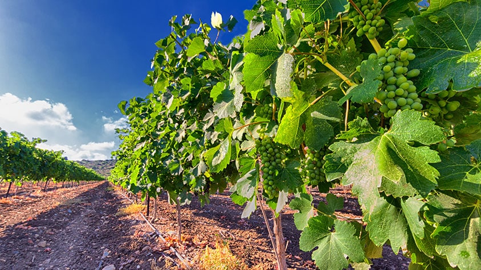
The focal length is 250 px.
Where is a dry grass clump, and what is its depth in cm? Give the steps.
Position in the image: (130, 210)
Edges: (115, 214), (145, 206)
Apparent size = √((145 - 115)² + (214 - 206)²) = 31 px
Physical size ≈ 46.7 cm
Depth = focal length × physical size / apparent size = 250 × 46.7 / 31 = 376.6 cm
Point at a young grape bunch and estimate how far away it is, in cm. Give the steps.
Position in the image: (396, 79)
Edges: (399, 40), (399, 109)
Apparent size = 109 - 40 = 69 px
Physical size ≈ 13.1 cm
Depth = focal length × physical size / apparent size = 250 × 13.1 / 69 = 47.5 cm
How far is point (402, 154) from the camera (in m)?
0.47
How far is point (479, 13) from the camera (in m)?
0.47
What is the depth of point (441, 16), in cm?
48.0
